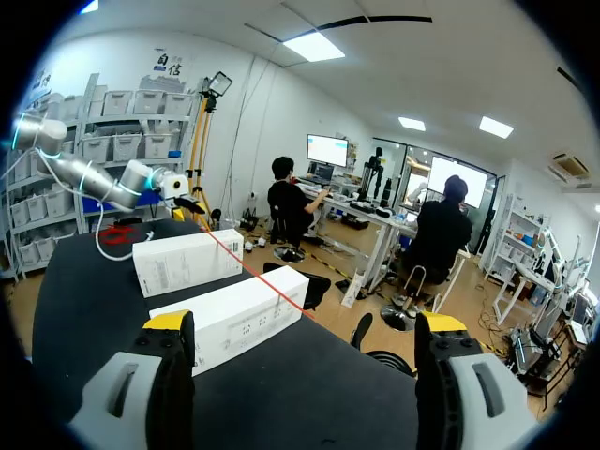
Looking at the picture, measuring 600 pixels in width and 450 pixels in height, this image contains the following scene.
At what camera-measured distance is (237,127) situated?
236.9 centimetres

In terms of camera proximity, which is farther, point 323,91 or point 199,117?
point 323,91

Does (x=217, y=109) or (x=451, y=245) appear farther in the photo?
(x=217, y=109)

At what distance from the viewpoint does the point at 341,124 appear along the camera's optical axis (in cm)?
413.2

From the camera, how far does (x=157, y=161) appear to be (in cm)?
128.6

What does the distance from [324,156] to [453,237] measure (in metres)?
1.895

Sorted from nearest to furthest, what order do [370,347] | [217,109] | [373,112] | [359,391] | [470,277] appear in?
1. [359,391]
2. [370,347]
3. [217,109]
4. [470,277]
5. [373,112]

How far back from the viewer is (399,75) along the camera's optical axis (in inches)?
73.11

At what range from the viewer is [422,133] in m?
4.005

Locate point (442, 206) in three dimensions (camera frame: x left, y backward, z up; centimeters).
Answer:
(-93.4, -109.9, 15.4)

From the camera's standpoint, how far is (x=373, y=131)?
535.5cm

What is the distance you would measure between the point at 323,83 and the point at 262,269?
10.930 feet

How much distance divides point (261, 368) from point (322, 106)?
4.196 metres

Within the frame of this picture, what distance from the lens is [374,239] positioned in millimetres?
3522

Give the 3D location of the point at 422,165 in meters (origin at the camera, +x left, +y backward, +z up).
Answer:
(-3.402, -4.803, 1.859)

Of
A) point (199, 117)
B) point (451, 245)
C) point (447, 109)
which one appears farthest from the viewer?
point (447, 109)

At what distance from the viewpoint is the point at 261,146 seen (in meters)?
2.816

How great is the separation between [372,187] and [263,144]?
2.775 m

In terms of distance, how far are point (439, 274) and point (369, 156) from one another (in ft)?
18.288

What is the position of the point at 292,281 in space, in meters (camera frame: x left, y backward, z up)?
(0.022, -0.348, -0.094)

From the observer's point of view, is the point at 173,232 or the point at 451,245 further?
the point at 451,245

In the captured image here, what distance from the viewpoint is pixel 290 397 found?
8.74 inches

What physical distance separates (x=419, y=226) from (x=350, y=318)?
3.004 feet
